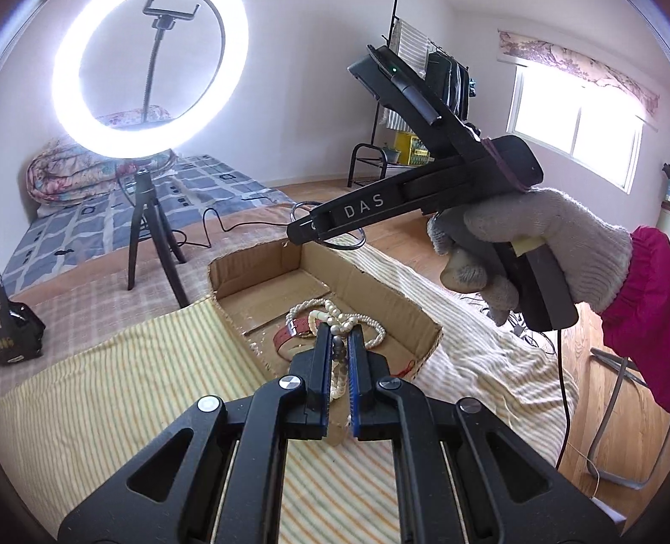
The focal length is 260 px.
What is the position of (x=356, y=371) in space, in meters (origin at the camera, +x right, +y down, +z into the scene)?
(0.008, 0.036, 0.090)

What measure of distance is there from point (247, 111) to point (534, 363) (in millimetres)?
1822

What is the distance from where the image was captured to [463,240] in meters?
0.16

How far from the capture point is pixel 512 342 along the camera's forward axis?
339 millimetres

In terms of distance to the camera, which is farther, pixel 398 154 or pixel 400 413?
pixel 398 154

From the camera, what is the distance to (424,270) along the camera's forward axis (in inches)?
44.55

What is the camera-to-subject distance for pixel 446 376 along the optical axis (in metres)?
0.28

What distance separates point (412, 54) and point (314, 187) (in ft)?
4.57

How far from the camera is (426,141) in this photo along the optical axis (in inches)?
4.65

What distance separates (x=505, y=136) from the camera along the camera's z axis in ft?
0.31

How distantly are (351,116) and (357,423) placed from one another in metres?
2.28

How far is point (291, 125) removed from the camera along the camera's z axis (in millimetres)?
1649

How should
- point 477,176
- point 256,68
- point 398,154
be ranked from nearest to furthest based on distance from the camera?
point 477,176 < point 256,68 < point 398,154

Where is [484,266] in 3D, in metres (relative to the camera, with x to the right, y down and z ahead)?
(0.099, -0.003, 0.153)

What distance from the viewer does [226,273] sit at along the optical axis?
0.34m

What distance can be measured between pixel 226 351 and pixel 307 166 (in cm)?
190.7

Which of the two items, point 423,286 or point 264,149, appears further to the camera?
point 264,149

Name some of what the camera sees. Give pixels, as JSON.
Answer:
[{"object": "cream bead strand", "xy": [336, 375]}]
